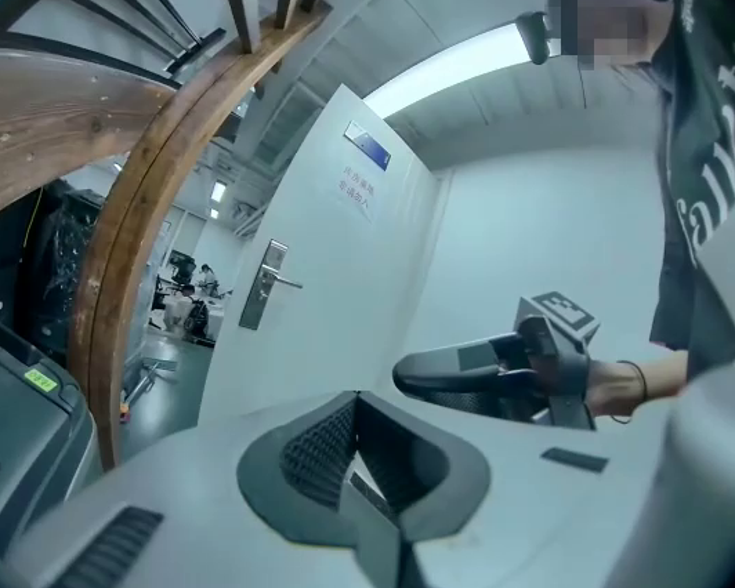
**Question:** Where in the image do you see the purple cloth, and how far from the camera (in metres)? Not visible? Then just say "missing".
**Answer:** missing

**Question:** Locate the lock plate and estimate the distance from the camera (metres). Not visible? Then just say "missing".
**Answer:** (268, 287), 0.73 m

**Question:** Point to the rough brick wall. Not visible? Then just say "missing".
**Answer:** missing

